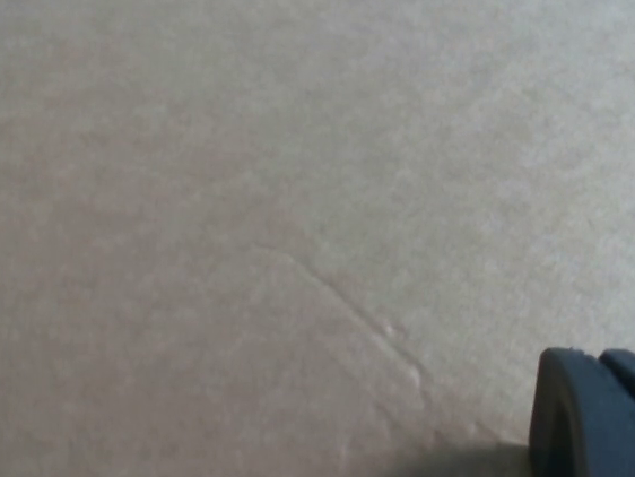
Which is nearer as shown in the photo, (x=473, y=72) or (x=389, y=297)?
(x=389, y=297)

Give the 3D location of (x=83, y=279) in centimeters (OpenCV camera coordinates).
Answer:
(-4.6, 0.8, 13.6)

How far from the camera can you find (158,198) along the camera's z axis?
151 millimetres

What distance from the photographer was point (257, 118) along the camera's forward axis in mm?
171

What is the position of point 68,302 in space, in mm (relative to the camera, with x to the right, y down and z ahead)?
(-48, 12, 132)

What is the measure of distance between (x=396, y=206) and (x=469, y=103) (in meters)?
0.04

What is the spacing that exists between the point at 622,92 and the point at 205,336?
139 millimetres

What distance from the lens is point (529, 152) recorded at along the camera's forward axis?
17.5 centimetres

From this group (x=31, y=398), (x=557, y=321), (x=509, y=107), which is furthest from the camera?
(x=509, y=107)

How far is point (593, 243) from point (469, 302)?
0.04m

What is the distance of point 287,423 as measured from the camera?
0.12 m

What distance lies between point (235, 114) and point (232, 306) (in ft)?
0.19

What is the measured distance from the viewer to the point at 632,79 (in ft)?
0.66

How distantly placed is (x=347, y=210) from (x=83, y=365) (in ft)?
0.21

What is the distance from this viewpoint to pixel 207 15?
0.645 feet

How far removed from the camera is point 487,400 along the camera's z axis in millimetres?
129

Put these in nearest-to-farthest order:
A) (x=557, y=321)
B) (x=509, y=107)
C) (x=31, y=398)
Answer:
(x=31, y=398) → (x=557, y=321) → (x=509, y=107)

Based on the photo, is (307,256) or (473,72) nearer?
(307,256)

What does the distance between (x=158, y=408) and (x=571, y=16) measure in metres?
0.17

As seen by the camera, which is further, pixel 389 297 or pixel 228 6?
pixel 228 6

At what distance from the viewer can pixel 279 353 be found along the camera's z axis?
0.13 meters

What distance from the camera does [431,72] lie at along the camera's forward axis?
0.19 metres

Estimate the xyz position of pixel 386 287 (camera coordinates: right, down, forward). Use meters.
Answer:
(0.015, 0.010, 0.143)
